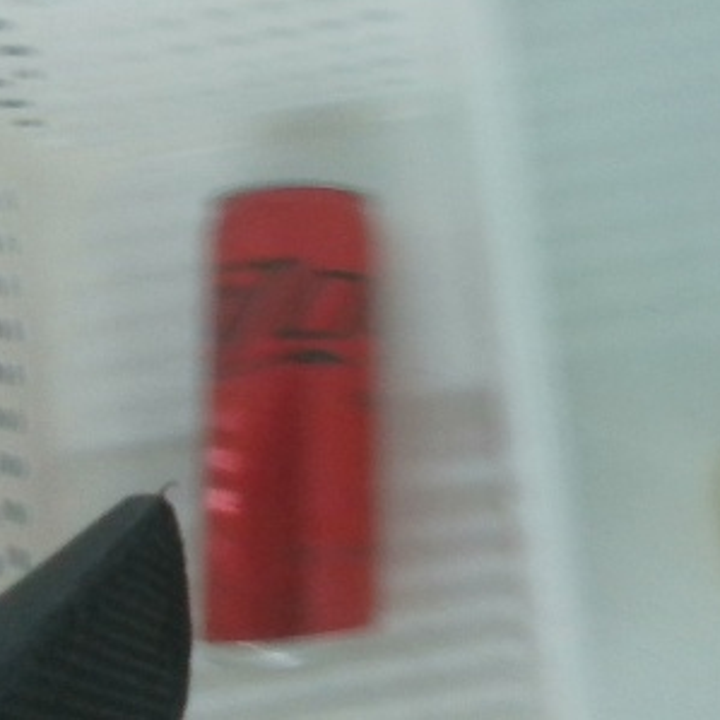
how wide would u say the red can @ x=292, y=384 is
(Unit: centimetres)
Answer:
4.7 centimetres
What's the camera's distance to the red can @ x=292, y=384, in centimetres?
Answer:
31.8 centimetres
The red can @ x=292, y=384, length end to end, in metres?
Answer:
0.132 metres
